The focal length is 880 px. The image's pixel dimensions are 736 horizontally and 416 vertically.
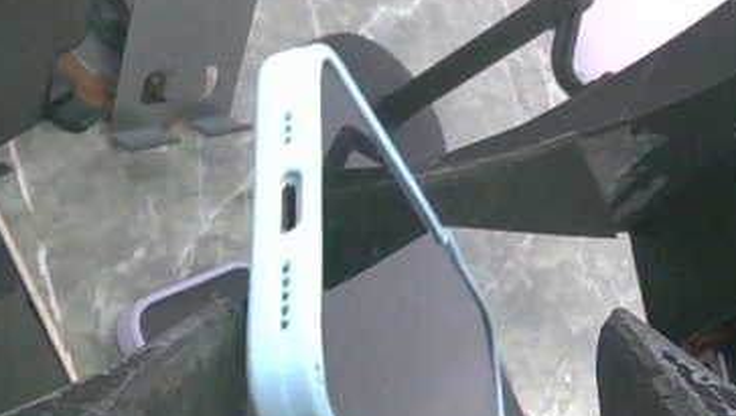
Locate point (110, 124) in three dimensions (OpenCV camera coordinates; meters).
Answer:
(-0.101, -0.033, 0.359)

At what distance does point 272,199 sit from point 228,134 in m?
0.269

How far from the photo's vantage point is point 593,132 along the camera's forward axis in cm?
19.7

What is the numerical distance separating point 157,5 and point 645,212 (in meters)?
0.209

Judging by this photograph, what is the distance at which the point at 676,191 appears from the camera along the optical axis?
224 millimetres

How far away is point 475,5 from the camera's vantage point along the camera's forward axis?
714 millimetres

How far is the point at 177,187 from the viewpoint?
15.22 inches

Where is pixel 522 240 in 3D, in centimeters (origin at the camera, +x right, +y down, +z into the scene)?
(10.7, 2.2, 59.6)

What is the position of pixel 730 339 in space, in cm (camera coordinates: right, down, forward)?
(8.9, 3.2, 20.5)

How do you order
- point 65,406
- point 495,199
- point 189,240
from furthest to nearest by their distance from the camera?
point 189,240 → point 495,199 → point 65,406

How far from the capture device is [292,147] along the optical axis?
141mm

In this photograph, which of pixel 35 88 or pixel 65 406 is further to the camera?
pixel 35 88

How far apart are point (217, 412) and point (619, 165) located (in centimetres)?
12.0

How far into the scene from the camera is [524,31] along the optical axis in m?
0.447

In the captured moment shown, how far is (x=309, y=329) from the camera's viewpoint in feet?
0.415

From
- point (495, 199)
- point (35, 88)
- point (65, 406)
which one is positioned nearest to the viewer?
point (65, 406)

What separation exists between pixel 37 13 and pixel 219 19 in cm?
9.8

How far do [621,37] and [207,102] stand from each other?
1.917 feet

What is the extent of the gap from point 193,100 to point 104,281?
3.67 inches

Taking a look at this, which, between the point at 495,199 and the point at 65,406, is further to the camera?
the point at 495,199

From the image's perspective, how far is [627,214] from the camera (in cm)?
23.1

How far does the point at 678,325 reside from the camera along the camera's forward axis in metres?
0.219
